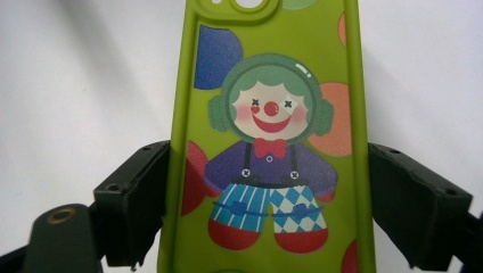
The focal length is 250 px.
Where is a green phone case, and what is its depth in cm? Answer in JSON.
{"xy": [268, 141], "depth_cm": 8.4}
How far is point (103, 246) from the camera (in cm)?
6.3
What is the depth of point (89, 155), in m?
0.169
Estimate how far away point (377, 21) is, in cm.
18.0
